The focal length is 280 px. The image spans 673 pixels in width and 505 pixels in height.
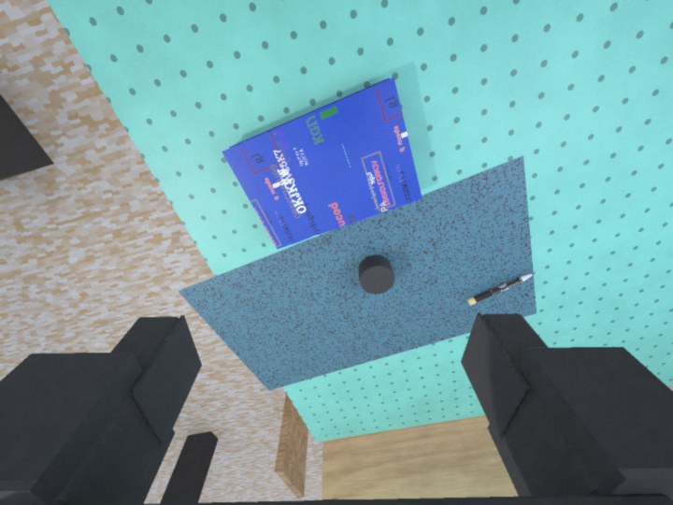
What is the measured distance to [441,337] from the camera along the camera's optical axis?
0.47 metres

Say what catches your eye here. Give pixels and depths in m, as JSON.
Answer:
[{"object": "pen", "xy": [498, 289], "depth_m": 0.408}, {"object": "cap", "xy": [376, 274], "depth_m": 0.368}, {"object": "book", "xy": [329, 165], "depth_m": 0.299}]

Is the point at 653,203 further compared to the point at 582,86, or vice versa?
the point at 653,203

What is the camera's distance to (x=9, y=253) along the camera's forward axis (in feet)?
4.63

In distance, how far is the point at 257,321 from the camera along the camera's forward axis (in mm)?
445

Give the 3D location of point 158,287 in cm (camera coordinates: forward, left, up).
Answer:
(153.3, 96.2, -18.9)

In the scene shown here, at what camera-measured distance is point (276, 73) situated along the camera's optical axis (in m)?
0.28

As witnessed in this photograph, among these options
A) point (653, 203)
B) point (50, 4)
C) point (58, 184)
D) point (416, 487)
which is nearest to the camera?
point (50, 4)

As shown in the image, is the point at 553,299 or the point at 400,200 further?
the point at 553,299

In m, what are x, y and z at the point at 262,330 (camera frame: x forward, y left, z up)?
(0.455, 0.119, -0.125)

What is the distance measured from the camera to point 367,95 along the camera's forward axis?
266mm

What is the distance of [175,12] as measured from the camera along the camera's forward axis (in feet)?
0.83

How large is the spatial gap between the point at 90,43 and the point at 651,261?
2.344 feet

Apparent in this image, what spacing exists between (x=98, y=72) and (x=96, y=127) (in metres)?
1.16

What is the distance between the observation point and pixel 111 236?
137.0 cm

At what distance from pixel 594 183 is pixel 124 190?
61.33 inches

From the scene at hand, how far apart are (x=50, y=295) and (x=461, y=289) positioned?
82.08 inches

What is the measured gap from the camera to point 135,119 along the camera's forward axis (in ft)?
0.97
